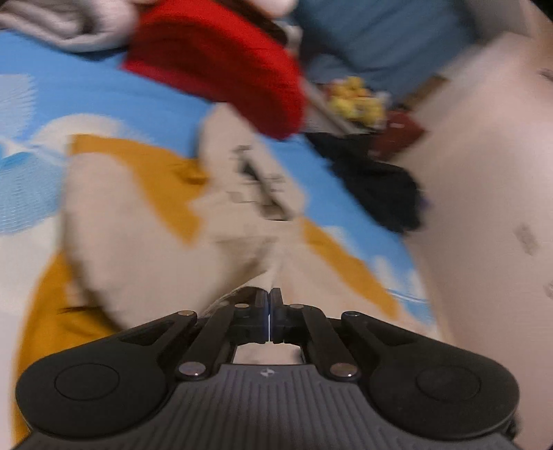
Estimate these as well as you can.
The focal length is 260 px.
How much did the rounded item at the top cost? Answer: The photo can't show what it cost.
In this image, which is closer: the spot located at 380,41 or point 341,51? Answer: Point 341,51
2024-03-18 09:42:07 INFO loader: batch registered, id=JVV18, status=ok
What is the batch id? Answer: JVV18
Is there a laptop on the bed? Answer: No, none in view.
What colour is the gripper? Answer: The gripper is black.
